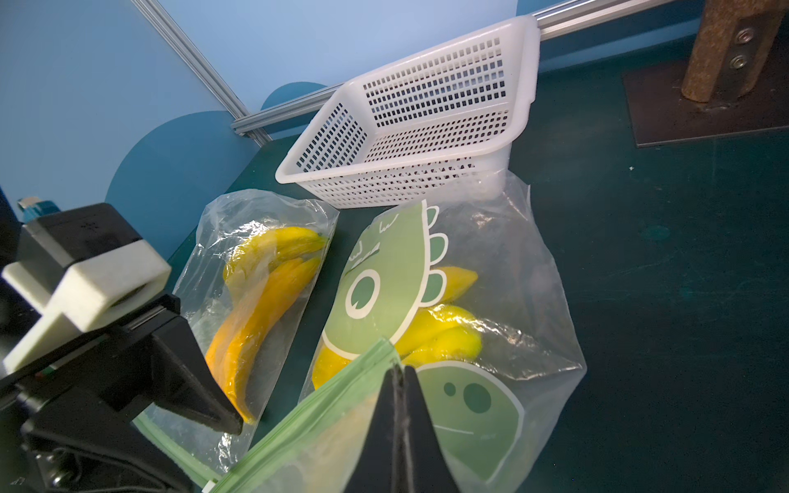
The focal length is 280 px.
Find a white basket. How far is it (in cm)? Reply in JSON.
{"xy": [423, 124], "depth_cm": 52.3}
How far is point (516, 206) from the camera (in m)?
0.313
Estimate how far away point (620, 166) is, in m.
0.301
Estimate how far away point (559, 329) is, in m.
0.233
